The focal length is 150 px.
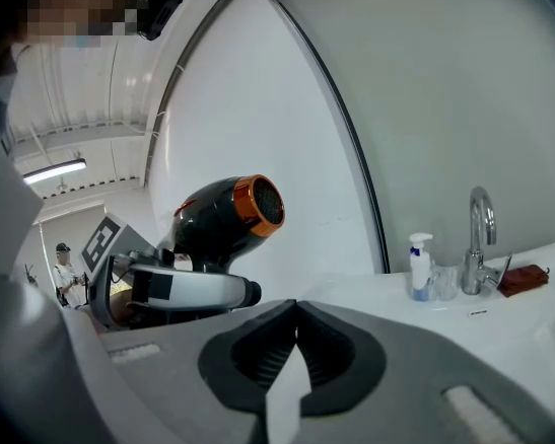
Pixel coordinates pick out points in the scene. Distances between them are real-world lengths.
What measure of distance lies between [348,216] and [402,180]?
0.256 meters

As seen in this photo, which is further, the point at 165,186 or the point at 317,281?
the point at 165,186

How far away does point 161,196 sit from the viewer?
209.2 cm

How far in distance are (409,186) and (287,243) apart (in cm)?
51.0

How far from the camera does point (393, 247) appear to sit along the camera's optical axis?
0.492 meters

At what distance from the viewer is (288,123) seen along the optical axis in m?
0.495

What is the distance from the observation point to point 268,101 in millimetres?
528

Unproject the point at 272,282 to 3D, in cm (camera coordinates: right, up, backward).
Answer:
(-2.9, -30.4, -74.1)

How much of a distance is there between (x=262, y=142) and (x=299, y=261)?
0.507m

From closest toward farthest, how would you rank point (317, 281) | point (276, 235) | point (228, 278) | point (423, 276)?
point (228, 278)
point (423, 276)
point (317, 281)
point (276, 235)

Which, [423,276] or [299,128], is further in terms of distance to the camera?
[299,128]

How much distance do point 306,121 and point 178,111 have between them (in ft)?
4.957

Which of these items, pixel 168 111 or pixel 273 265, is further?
pixel 168 111

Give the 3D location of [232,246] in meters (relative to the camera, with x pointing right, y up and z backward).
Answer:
(-0.042, -0.023, -0.140)

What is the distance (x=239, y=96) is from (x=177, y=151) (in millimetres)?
1042

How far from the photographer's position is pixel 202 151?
0.945m

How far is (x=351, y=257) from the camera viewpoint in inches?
17.73

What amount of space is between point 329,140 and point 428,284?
470 mm

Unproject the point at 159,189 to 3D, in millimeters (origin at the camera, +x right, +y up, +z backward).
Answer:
(-1868, 525, -2120)

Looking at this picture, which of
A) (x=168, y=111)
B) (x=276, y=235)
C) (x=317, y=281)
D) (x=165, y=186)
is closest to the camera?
(x=317, y=281)

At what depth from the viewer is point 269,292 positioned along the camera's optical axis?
77.8cm

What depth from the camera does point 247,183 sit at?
0.432 feet

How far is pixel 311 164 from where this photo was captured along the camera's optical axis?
47.5 cm
